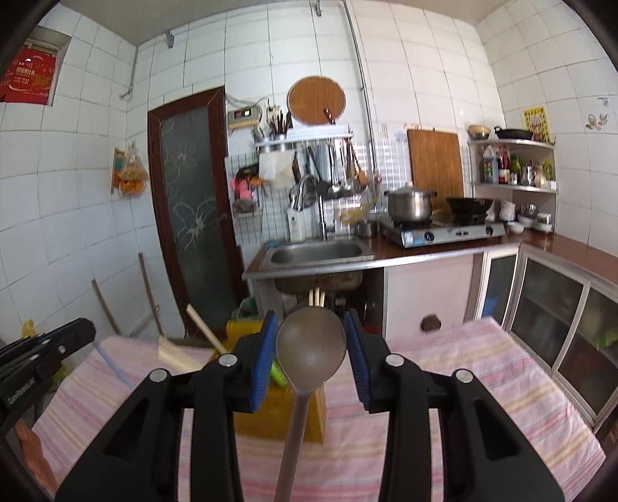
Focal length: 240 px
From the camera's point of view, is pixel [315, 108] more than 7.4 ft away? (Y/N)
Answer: N
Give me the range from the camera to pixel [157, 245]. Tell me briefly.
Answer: The camera's distance to pixel [157, 245] comes out to 5.1 ft.
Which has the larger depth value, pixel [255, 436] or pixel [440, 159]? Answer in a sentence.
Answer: Given pixel [255, 436] and pixel [440, 159], the farther one from the lens is pixel [440, 159].
